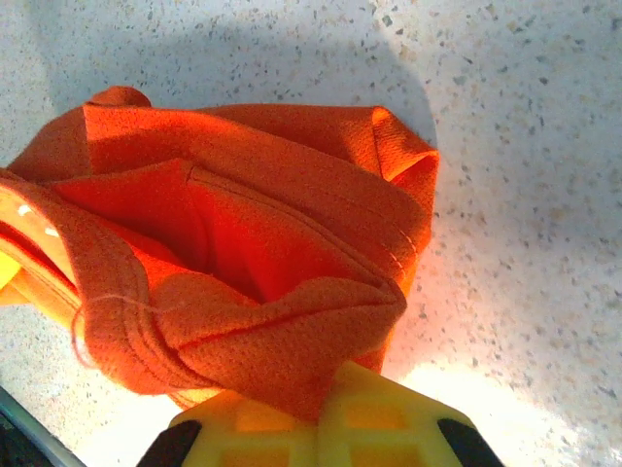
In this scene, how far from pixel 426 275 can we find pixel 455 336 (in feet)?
0.09

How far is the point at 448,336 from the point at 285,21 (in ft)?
0.52

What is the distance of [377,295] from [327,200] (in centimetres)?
3.5

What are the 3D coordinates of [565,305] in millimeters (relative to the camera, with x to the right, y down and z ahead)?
(87, 24, 129)

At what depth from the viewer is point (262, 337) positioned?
6.8 cm

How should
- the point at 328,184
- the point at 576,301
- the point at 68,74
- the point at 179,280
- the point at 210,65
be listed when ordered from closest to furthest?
1. the point at 179,280
2. the point at 328,184
3. the point at 576,301
4. the point at 210,65
5. the point at 68,74

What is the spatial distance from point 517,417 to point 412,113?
4.86 inches

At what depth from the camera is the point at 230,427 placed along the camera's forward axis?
0.06 meters

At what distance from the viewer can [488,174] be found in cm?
13.8

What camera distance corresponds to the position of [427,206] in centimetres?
14.8

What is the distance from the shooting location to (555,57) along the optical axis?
12.5 centimetres

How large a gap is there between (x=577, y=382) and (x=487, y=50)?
0.12m

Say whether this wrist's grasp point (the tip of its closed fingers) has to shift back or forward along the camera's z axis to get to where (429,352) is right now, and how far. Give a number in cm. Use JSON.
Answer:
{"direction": "forward", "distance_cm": 6.4}

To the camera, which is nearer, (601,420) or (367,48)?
(601,420)

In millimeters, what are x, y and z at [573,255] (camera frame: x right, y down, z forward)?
(88, 6, 127)

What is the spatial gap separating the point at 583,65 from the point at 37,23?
364 millimetres

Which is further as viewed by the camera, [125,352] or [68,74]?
[68,74]

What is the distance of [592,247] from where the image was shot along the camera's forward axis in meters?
0.12

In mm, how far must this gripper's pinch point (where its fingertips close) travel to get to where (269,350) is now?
31

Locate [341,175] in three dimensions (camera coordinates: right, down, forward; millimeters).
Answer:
(8, -17, 106)

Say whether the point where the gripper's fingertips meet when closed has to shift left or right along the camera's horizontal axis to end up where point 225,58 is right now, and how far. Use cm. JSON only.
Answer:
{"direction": "left", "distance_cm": 4.7}

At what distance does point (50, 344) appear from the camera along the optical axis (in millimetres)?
337

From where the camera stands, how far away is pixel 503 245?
13.8 centimetres

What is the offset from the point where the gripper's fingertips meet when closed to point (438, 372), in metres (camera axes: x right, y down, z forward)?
(0.051, 0.021, 0.063)

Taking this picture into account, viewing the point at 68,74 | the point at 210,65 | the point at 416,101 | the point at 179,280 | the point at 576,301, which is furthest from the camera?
the point at 68,74

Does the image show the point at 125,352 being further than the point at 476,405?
No

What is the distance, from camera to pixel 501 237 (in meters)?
0.14
